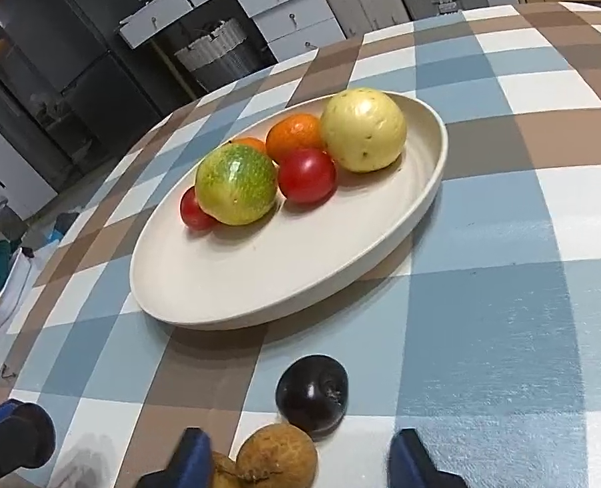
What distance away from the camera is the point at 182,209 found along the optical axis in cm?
27.8

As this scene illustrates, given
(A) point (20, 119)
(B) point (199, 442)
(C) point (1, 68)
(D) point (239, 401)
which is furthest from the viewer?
(A) point (20, 119)

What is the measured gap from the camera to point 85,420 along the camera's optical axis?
0.215 metres

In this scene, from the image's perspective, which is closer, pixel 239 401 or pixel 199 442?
pixel 199 442

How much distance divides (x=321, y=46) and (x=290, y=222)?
1.972m

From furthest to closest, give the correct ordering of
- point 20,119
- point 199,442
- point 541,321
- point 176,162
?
point 20,119 > point 176,162 > point 541,321 > point 199,442

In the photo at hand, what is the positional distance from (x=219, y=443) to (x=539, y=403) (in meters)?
0.132

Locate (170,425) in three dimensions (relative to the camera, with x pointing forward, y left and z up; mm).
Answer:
(181, 65, -87)

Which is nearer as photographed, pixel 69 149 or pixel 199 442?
pixel 199 442

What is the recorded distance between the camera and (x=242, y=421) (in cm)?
16.5

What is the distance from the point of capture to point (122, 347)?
0.820 ft

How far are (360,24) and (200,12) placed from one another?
2.860 feet

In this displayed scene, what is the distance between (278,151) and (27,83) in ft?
10.470

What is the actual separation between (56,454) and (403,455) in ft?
0.744

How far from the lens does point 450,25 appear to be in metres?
0.449

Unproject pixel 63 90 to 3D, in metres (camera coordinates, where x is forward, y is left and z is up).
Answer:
(2.292, 1.548, 1.126)

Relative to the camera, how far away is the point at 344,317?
0.588 ft

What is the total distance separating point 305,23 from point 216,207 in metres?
1.963

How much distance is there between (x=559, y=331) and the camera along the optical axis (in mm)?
129

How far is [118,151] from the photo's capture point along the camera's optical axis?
2648mm

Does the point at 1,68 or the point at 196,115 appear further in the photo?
the point at 1,68

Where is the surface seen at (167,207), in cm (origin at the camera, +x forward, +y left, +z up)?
(30.1, 10.0, 3.1)

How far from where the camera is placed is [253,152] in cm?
24.3
